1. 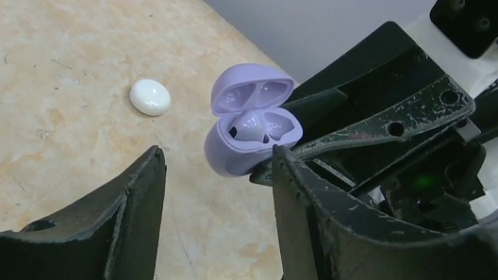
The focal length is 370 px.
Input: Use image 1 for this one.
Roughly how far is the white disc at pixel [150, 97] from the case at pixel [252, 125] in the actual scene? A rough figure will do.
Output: 11 inches.
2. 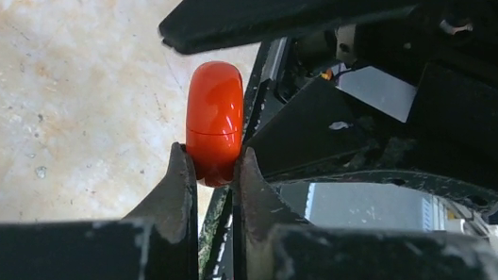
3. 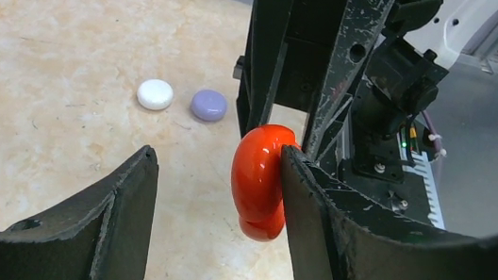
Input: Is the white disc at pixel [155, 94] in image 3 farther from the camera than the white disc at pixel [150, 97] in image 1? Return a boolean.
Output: True
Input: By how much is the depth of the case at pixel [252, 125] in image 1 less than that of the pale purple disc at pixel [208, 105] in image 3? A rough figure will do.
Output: 13 inches.
